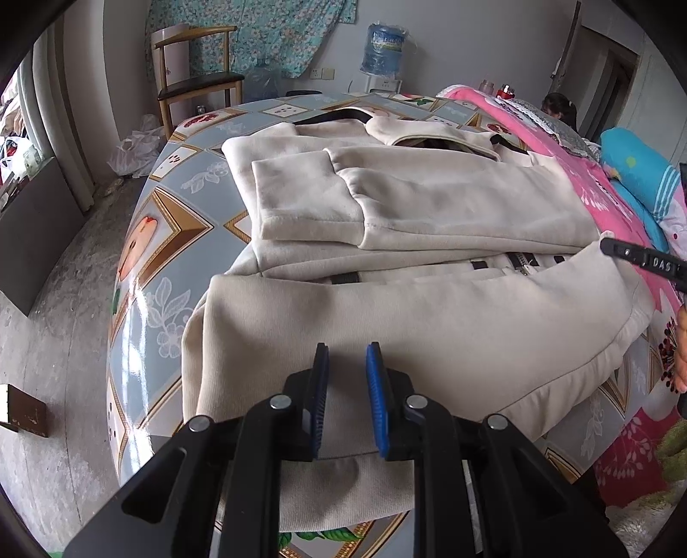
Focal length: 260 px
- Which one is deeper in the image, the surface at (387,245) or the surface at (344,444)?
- My answer is the surface at (387,245).
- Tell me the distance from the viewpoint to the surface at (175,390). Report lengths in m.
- Roughly 0.113 m from the viewpoint.
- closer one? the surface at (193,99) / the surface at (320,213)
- the surface at (320,213)
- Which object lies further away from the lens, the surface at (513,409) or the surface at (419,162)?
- It would be the surface at (419,162).
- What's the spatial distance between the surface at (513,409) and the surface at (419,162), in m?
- 0.241 m
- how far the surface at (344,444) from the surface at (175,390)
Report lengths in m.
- Approximately 0.092 m.
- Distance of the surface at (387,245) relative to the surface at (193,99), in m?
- I get 1.848 m.
